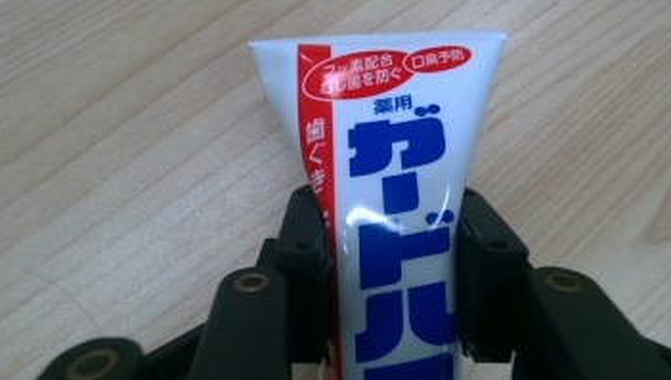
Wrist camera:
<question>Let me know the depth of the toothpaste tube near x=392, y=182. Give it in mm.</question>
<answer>83 mm from the camera.</answer>
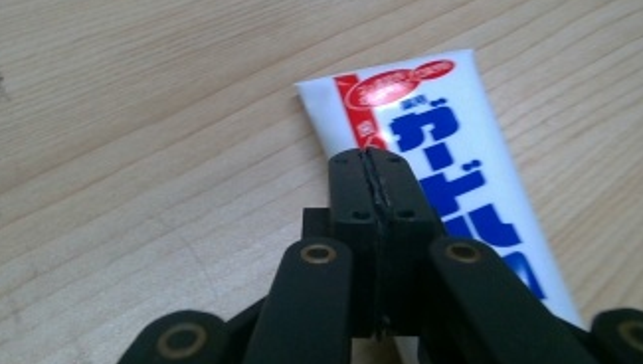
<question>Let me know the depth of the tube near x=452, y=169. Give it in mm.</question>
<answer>135 mm from the camera.</answer>
